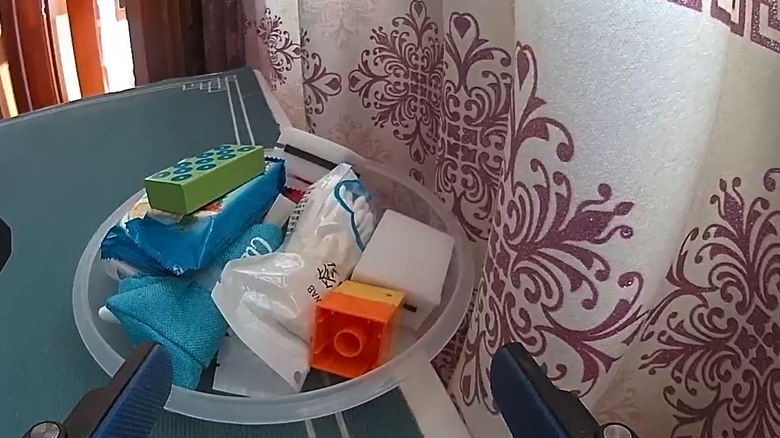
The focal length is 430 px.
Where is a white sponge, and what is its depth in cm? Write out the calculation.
Location: (406, 257)
Opposite edges: (364, 249), (442, 287)
Apparent size = √((442 − 364)² + (287 − 249)²) = 87 px
Real size ≈ 4.5 cm
Depth = focal length × real size / apparent size = 430 × 4.5 / 87 = 22.2 cm
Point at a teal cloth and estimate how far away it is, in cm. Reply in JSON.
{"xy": [169, 310], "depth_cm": 17.8}
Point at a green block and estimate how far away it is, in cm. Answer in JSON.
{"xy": [181, 189], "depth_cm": 17.6}
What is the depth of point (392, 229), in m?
0.230
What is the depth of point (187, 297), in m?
0.185
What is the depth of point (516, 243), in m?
0.125
